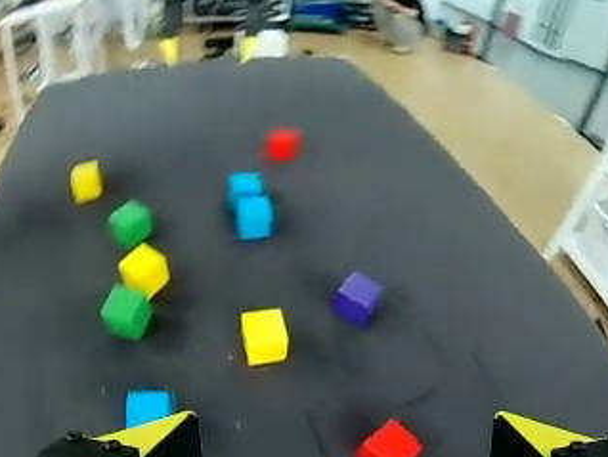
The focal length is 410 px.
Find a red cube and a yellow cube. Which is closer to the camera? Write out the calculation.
Red cube: at (389, 452), depth ≈ 25.0 cm
Yellow cube: at (264, 333), depth ≈ 29.4 cm
Depths: 25.0 < 29.4
Closer to the camera: red cube
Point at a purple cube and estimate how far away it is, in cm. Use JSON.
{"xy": [358, 295], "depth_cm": 33.7}
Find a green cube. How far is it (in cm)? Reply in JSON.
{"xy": [125, 310], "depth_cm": 27.5}
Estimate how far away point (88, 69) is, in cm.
207.4
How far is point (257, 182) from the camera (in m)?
0.41
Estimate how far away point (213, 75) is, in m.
0.66
